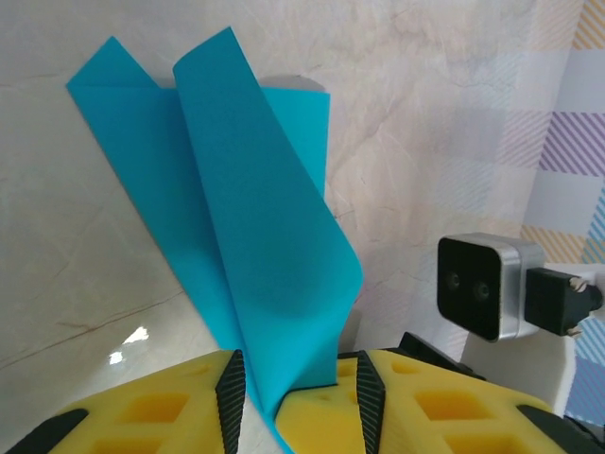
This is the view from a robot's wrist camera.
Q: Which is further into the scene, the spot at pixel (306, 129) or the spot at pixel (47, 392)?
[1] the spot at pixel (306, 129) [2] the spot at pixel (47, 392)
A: 1
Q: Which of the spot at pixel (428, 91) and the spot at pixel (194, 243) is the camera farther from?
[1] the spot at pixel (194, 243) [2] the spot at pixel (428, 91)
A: 2
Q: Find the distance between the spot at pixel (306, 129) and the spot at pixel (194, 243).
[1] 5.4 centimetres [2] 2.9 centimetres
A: 1
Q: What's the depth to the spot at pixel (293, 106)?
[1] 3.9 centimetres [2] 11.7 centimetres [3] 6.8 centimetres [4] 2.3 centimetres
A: 2
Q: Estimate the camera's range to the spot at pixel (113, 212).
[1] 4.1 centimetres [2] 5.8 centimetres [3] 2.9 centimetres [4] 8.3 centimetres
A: 4
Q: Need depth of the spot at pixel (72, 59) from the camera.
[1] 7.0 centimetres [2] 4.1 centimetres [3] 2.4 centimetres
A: 1
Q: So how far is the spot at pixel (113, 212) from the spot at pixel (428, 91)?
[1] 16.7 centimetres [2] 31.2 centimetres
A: 1
